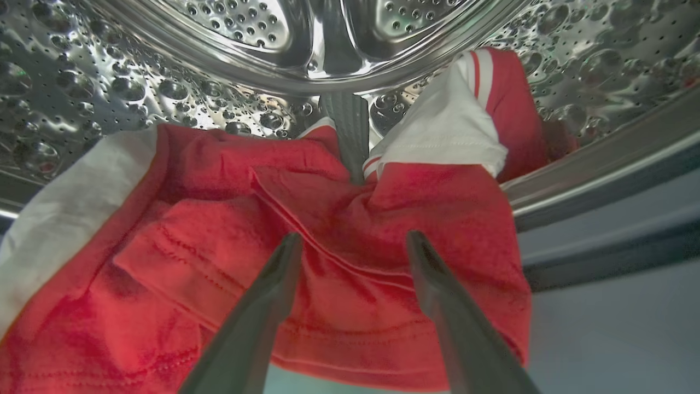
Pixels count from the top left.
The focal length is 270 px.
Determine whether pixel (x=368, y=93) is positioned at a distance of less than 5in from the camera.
no
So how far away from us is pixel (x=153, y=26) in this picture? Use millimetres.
Close to 259mm.
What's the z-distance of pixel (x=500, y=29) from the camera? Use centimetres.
I'd say 25.7cm.
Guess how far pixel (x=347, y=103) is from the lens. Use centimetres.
Around 27.9cm.
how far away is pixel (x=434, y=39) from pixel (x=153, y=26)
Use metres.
Approximately 0.291m.
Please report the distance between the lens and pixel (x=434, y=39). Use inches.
The depth is 11.3in.
